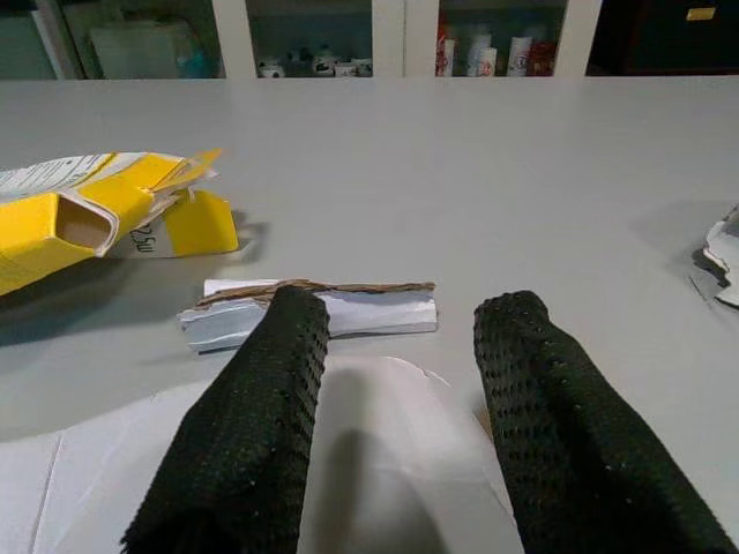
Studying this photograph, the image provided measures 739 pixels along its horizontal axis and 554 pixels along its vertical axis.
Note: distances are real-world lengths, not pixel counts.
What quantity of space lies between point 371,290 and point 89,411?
10.3 centimetres

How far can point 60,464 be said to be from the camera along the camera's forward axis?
0.437ft

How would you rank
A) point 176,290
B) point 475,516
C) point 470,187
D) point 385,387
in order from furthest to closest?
point 470,187, point 176,290, point 385,387, point 475,516

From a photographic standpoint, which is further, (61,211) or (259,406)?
(61,211)

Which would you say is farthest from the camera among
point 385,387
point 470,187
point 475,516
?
point 470,187

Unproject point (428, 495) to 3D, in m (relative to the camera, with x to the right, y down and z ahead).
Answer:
(0.015, 0.057, 0.118)

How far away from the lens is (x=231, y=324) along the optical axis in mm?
179

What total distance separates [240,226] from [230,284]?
7.6cm

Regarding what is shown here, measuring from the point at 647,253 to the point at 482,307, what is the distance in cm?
16.0

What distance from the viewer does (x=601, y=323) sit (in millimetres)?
184

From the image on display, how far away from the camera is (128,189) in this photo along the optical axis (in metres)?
0.177

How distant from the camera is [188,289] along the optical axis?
0.212m

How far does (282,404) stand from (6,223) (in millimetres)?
143

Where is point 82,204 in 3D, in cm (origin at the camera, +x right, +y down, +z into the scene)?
(-9.9, -2.3, 15.9)

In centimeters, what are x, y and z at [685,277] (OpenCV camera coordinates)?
(14.1, 0.2, 20.8)

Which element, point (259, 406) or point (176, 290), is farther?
point (176, 290)

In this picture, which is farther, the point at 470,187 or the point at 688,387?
the point at 470,187

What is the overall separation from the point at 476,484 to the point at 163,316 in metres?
0.142

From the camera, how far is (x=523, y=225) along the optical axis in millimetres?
248

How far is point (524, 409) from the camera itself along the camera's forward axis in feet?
0.250

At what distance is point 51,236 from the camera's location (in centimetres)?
15.0

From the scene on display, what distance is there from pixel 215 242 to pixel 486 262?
0.133 metres

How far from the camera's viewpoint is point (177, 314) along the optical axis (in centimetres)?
19.6
